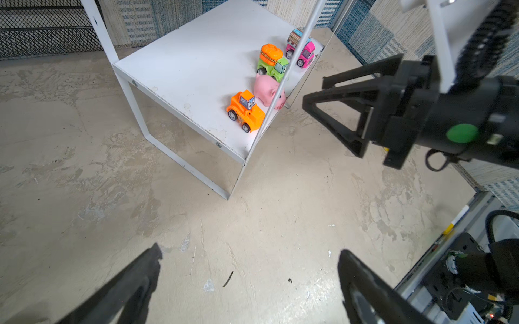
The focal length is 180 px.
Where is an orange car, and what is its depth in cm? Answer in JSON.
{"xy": [244, 110], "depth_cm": 20.9}
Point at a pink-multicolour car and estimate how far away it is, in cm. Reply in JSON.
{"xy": [305, 58], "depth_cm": 29.0}
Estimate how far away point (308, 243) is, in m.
0.34
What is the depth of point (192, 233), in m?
0.31
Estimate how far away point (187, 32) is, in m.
0.28
